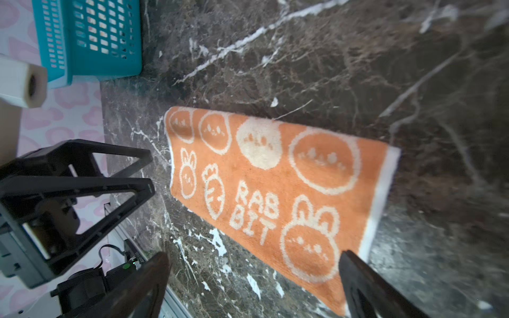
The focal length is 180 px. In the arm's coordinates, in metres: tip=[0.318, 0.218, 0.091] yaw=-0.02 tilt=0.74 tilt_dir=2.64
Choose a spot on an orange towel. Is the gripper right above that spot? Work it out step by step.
Orange towel: pixel (289, 186)
Where the gripper would land: (304, 214)
Offset right in the image: about -0.013 m
Offset up in the image: about 0.021 m
Image right, in the arm's axes = (cos(yaw), sin(yaw)) = (cos(-0.02), sin(-0.02)) = (1.000, -0.020)
Image up, in the arm's axes = (-sin(yaw), cos(yaw)) = (0.020, 1.000)
Move = offset right * image right + offset up * image up = -0.013 * (1.000, -0.020) + 0.021 * (0.020, 1.000) = (-0.013, 0.021) m
Goal = tip + move = (0.318, 0.218) + (-0.013, 0.021) = (0.305, 0.239) m
Length of the move = sqrt((-0.013)^2 + 0.021^2) = 0.025 m
Lined up (within 0.02 m)? 0.025 >= 0.02, so no
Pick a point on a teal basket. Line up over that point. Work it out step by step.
Teal basket: pixel (89, 32)
Where the gripper would land: (304, 214)
Offset right in the image: about -0.291 m
Offset up in the image: about 0.190 m
Image right, in the arm's axes = (cos(yaw), sin(yaw)) = (cos(-0.02), sin(-0.02)) = (1.000, -0.020)
Image up, in the arm's axes = (-sin(yaw), cos(yaw)) = (0.020, 1.000)
Move = offset right * image right + offset up * image up = -0.291 * (1.000, -0.020) + 0.190 * (0.020, 1.000) = (-0.287, 0.196) m
Goal = tip + move = (0.318, 0.218) + (-0.287, 0.196) = (0.031, 0.414) m
Length of the move = sqrt((-0.287)^2 + 0.196^2) = 0.348 m
Already lined up (within 0.02 m)? 0.348 >= 0.02, so no
